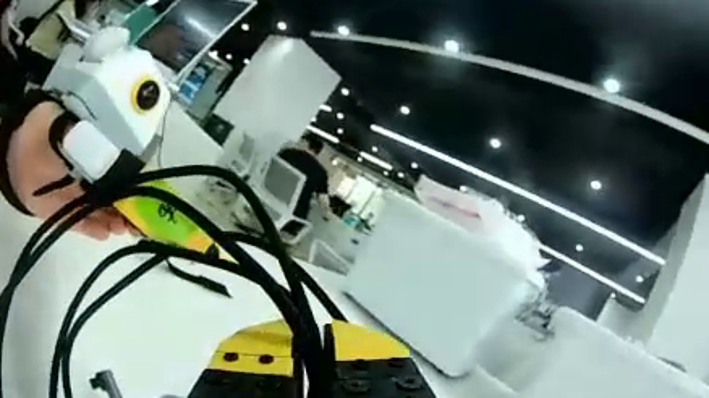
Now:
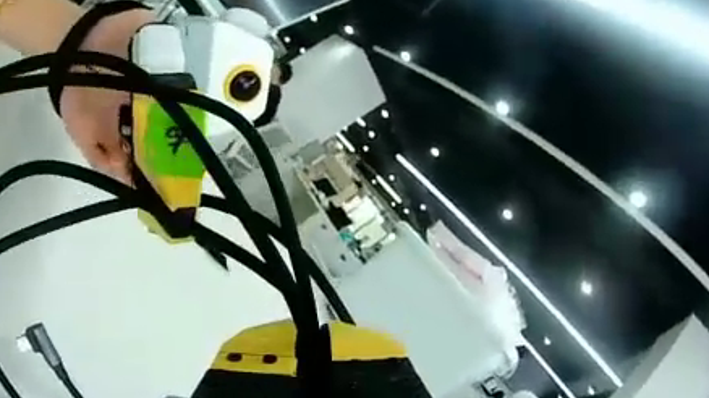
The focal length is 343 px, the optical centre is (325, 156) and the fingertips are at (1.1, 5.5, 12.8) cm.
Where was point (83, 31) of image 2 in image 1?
[11, 140]
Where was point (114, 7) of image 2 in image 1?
[26, 106]
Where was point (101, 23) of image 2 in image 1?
[21, 125]
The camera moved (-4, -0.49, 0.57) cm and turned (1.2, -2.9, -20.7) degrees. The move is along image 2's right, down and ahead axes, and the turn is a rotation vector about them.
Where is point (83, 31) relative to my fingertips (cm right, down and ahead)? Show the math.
Match in image 1: (11, 140)
Lens distortion: too large to triangulate
Depth by eye: about 17.0 cm
Right of the camera: about -15.6 cm
Down from the camera: about -8.1 cm
Offset = (right, down, depth) - fingertips = (-15.6, -8.1, 17.0) - (1.1, 5.5, 12.8) = (-16.7, -13.6, 4.2) cm
Between the fingers? no
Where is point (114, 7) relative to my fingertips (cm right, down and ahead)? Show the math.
Match in image 1: (26, 106)
Lens distortion: too large to triangulate
Depth by eye: about 17.7 cm
Right of the camera: about -13.8 cm
Down from the camera: about -9.8 cm
Offset = (right, down, depth) - fingertips = (-13.8, -9.8, 17.7) - (1.1, 5.5, 12.8) = (-14.9, -15.3, 4.9) cm
Between the fingers? no
